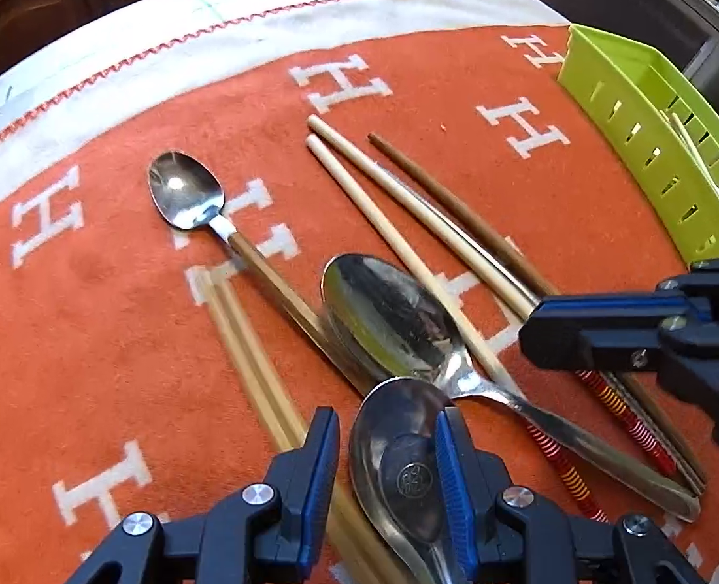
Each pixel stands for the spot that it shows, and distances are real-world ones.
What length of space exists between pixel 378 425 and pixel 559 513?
6.3 cm

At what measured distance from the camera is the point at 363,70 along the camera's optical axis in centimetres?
21.1

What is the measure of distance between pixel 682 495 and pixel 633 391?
0.06 m

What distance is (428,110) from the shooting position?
0.658 ft

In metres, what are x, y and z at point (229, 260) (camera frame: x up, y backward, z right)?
(0.013, -0.152, -0.051)

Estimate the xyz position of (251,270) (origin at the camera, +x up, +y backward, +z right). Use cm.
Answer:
(0.8, -14.9, -4.1)

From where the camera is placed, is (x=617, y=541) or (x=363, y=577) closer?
(x=617, y=541)

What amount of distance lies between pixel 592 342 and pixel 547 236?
9.2cm

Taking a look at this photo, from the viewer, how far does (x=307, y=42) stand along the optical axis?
221mm

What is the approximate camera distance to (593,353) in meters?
0.10

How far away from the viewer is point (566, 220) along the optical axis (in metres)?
0.18

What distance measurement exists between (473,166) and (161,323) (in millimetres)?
157

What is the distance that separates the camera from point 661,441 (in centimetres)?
13.0

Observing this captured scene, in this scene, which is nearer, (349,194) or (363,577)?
(363,577)

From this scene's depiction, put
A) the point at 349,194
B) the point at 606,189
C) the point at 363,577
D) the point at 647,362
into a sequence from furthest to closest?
the point at 606,189 → the point at 349,194 → the point at 363,577 → the point at 647,362

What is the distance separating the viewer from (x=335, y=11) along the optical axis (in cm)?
24.5

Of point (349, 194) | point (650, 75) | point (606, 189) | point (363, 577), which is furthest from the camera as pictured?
point (650, 75)

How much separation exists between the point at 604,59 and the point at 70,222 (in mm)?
311

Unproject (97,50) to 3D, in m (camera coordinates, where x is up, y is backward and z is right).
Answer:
(0.192, -0.222, -0.207)

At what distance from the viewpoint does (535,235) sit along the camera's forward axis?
172 mm

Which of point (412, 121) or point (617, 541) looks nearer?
point (617, 541)

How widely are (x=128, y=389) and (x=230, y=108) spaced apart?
0.15m

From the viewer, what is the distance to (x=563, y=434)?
129 mm
